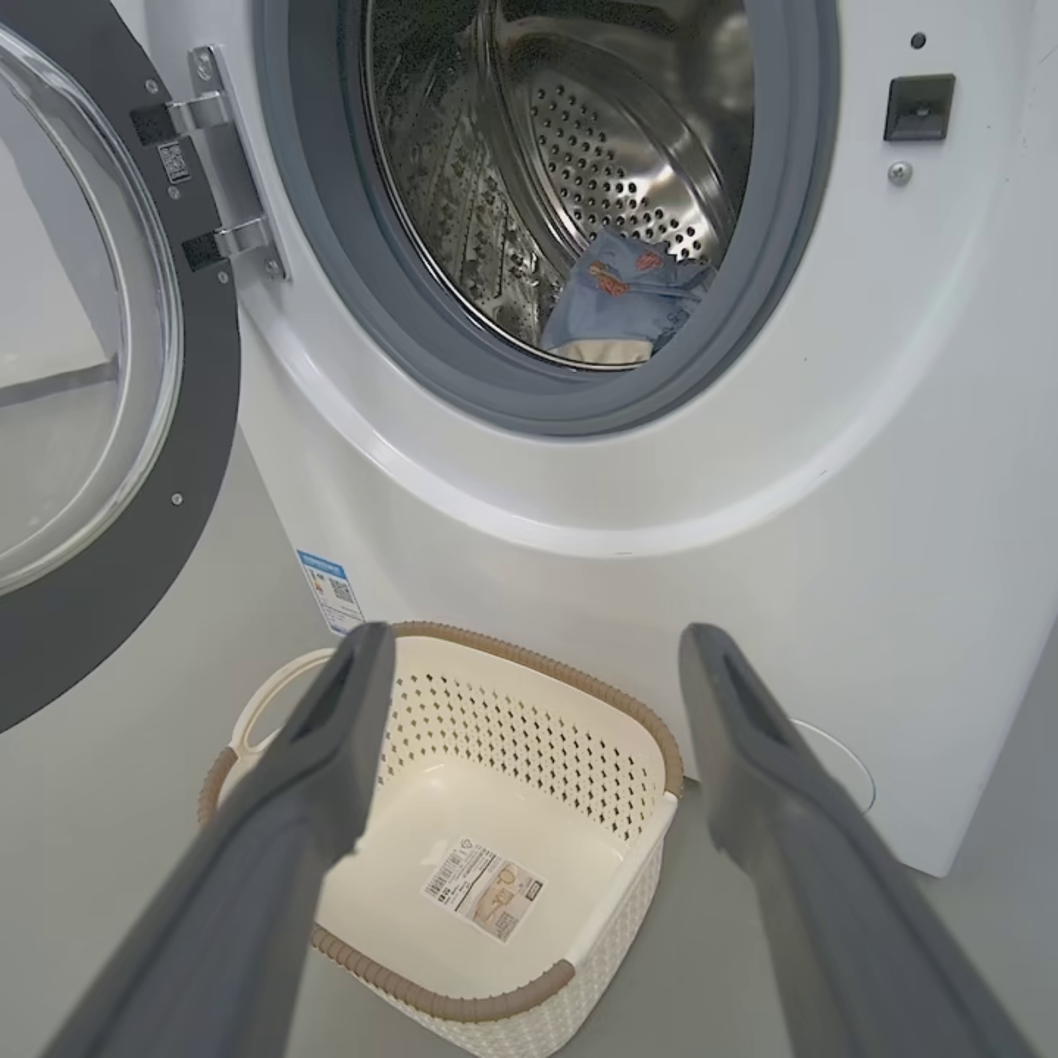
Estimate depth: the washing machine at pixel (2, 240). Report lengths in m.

It's about 0.387 m away.

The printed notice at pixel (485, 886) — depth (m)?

Somewhere near 0.513 m.

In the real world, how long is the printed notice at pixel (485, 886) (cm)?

It's 7.2 cm long.

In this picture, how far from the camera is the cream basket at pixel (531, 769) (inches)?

Around 22.4 in.

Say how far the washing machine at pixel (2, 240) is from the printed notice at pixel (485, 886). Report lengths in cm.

50.5 cm or so.

